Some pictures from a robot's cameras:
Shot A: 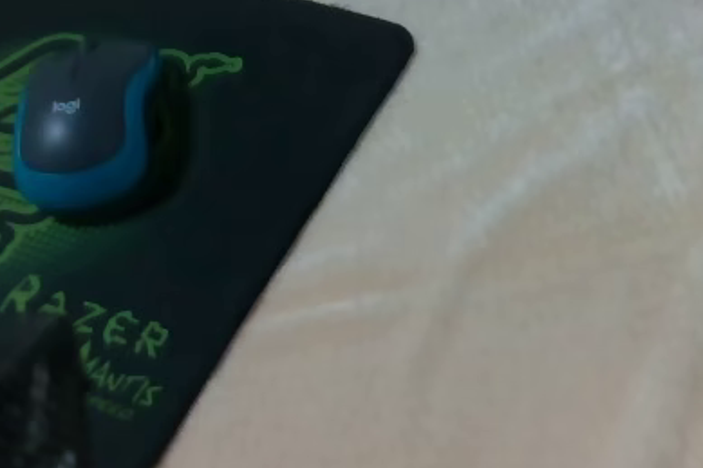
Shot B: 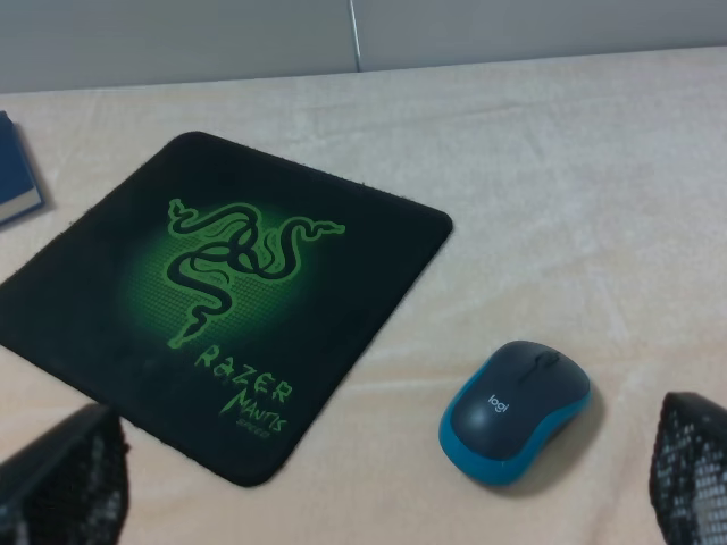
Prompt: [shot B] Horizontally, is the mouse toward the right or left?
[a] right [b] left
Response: [a]

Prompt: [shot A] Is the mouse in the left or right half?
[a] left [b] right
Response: [a]

